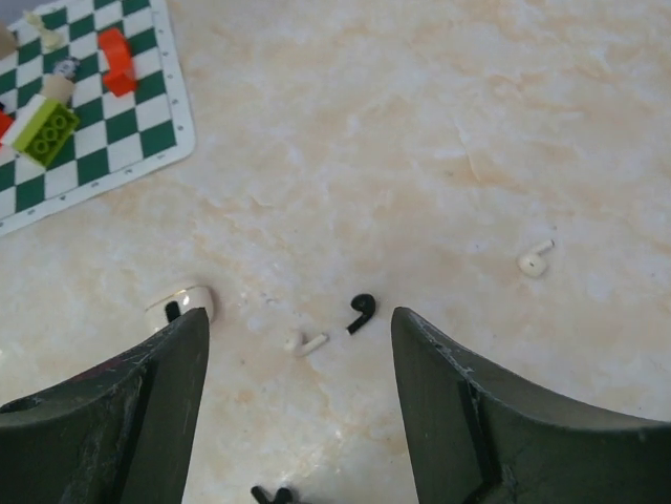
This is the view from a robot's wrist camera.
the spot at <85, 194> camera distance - 43.4 centimeters
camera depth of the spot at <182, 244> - 38.9 centimeters
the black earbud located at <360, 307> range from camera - 32.9 centimeters
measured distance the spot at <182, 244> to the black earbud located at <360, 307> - 16.9 centimeters
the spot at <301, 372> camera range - 32.7 centimeters
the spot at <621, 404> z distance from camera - 28.1 centimeters
